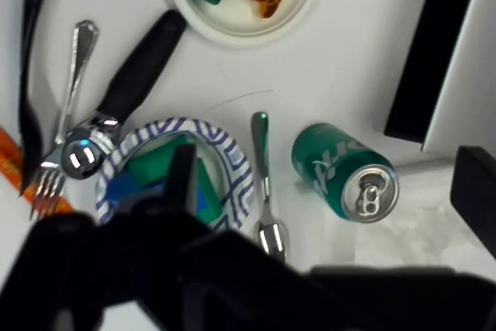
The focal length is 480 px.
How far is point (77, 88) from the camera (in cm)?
44.1
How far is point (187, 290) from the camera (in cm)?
9.6
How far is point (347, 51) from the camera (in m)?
0.494
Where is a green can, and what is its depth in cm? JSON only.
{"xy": [344, 172], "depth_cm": 40.2}
